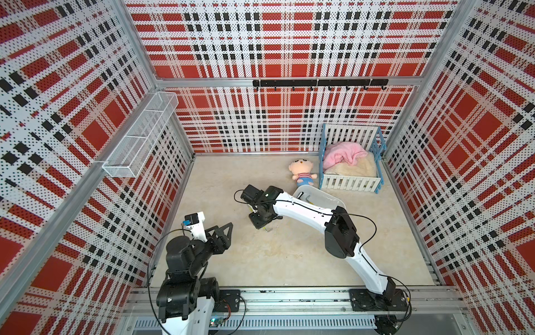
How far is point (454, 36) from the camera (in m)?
0.770
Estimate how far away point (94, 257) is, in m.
0.623
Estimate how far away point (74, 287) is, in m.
0.564
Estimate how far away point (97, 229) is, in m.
0.636
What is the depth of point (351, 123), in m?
1.134
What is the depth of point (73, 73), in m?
0.565
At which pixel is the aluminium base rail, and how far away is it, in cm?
(243, 311), 72.2 cm
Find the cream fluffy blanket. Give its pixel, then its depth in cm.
(366, 167), 105.9 cm
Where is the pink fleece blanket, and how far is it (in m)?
(336, 152), 1.019 m
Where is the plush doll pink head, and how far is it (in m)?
(301, 169), 1.068 m
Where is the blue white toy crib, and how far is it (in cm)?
(350, 156), 101.5 cm
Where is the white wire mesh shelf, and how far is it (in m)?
(126, 160), 0.695 m
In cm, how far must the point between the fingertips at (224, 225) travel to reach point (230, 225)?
4.0
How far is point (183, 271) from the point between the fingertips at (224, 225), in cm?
22.0
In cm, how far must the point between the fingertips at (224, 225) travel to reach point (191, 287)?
23.6
